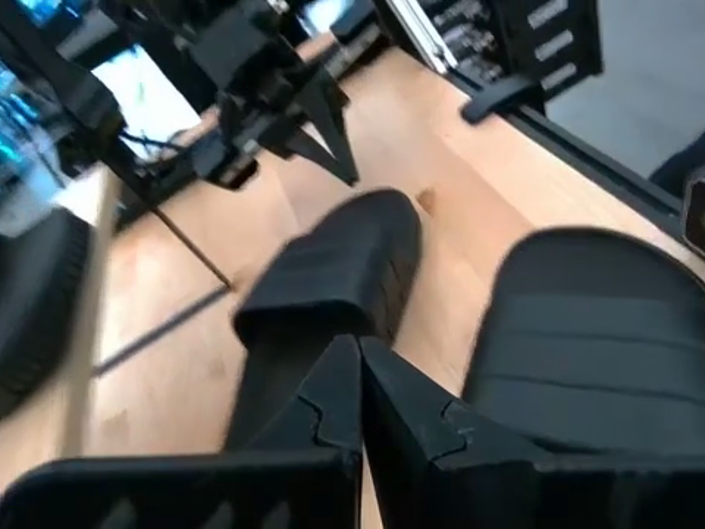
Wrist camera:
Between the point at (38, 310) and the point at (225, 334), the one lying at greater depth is the point at (225, 334).
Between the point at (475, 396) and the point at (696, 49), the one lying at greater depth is the point at (696, 49).
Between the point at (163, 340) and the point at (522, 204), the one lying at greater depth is the point at (163, 340).
